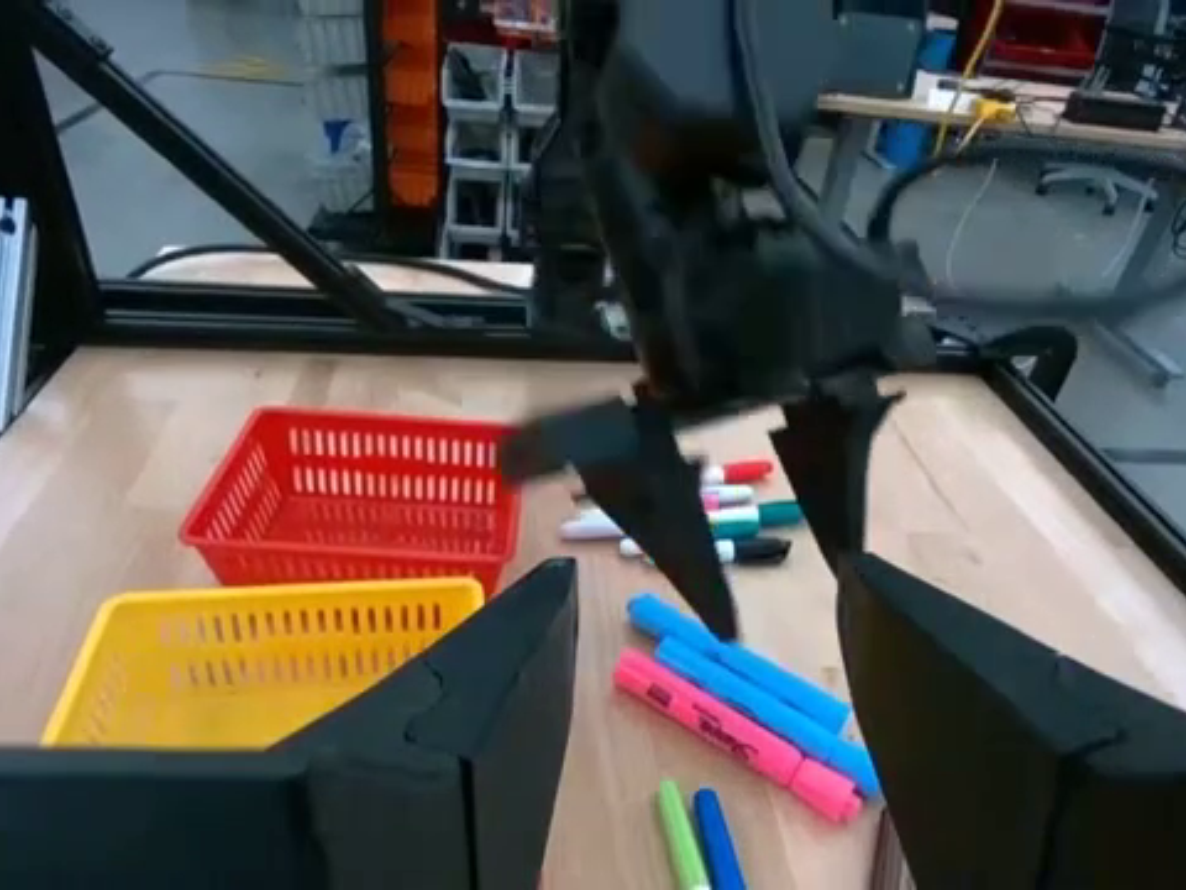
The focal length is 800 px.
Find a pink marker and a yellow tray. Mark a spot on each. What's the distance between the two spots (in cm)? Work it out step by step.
Pink marker: at (646, 678), depth: about 37.4 cm
Yellow tray: at (211, 668), depth: about 34.9 cm
Gap across the image: about 19.2 cm
Depth gap = 37.4 - 34.9 = 2.5 cm
Distance = sqrt(gap across the image^2 + depth gap^2) = sqrt(19.2^2 + 2.5^2) = 19.4 cm
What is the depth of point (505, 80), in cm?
208.3
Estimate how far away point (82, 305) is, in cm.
56.3
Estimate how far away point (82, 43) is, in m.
0.471
